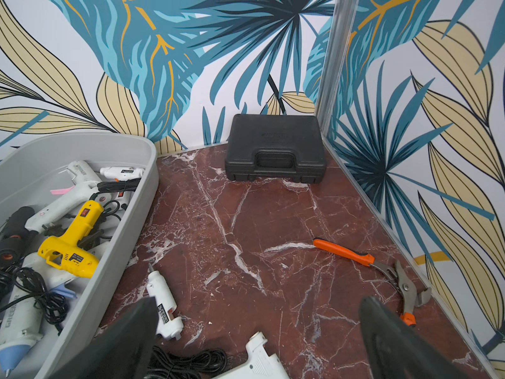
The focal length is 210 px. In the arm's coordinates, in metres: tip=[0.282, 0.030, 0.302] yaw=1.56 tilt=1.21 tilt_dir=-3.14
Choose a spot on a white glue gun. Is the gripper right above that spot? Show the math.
White glue gun: at (262, 366)
Going straight down, the gripper lands at: (262, 368)
Offset right in the image ≈ 0.000 m
Offset up in the image ≈ 0.002 m
Image right, in the arm's axes = (cos(yaw), sin(yaw)) = (cos(1.56), sin(1.56)) = (0.011, 1.000)
Image up, in the arm's axes = (-sin(yaw), cos(yaw)) = (-1.000, 0.011)
Move = offset right × image right + offset up × image up = 0.000 × (0.011, 1.000) + 0.002 × (-1.000, 0.011) = (-0.002, 0.000) m
Target = tip + move = (0.282, 0.030) + (-0.002, 0.000) = (0.280, 0.030) m
Distance to move = √((-0.002)² + 0.000²) = 0.002 m
Lined up (within 0.02 m)? 0.002 < 0.02, so yes
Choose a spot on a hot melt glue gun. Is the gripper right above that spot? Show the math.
Hot melt glue gun: at (67, 257)
Going straight down, the gripper lands at: (262, 368)
Offset right in the image ≈ -0.322 m
Offset up in the image ≈ 0.129 m
Image right, in the arm's axes = (cos(yaw), sin(yaw)) = (cos(1.56), sin(1.56)) = (0.011, 1.000)
Image up, in the arm's axes = (-sin(yaw), cos(yaw)) = (-1.000, 0.011)
Move = offset right × image right + offset up × image up = -0.322 × (0.011, 1.000) + 0.129 × (-1.000, 0.011) = (-0.133, -0.321) m
Target = tip + move = (0.282, 0.030) + (-0.133, -0.321) = (0.149, -0.291) m
Distance to move = √((-0.133)² + (-0.321)²) = 0.347 m
Lined up (within 0.02 m)? 0.347 ≥ 0.02, so no
